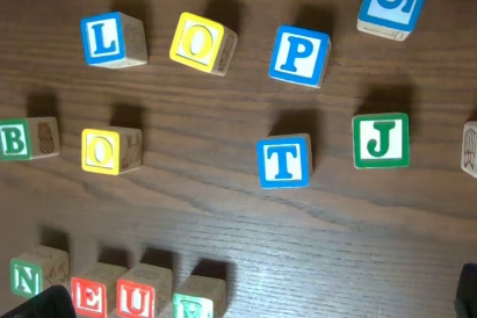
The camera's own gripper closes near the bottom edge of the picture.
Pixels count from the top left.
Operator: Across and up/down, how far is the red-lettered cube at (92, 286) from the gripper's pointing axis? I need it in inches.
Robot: 4.8 inches left, then 4.9 inches down
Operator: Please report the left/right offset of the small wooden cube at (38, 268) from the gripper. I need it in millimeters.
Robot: 167 millimeters left
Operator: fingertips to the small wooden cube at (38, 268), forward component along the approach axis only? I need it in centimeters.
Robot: 15.9 centimeters
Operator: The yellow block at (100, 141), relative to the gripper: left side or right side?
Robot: left
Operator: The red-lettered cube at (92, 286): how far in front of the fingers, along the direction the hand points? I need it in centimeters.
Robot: 14.6 centimeters
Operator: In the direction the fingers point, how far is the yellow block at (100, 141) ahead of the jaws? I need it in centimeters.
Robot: 17.0 centimeters
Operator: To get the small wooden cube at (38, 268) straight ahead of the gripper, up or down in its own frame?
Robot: down
